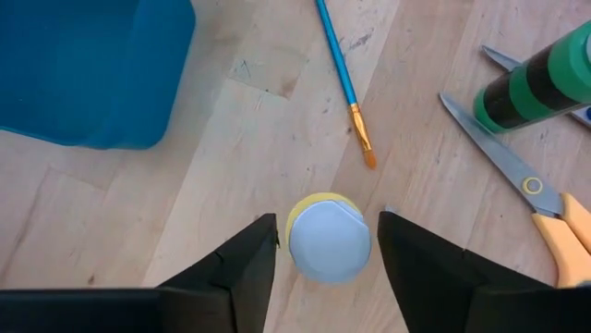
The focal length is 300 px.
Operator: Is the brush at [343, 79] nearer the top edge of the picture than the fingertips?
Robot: yes
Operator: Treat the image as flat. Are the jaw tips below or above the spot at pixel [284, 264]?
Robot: above
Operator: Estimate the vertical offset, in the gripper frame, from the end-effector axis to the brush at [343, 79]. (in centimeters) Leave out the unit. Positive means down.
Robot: -4.4
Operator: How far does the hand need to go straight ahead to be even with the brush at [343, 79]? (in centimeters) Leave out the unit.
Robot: 10.8
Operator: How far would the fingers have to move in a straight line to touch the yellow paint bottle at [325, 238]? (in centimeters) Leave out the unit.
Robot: 1.5
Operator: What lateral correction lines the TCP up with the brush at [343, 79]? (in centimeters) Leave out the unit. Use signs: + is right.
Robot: 2.0
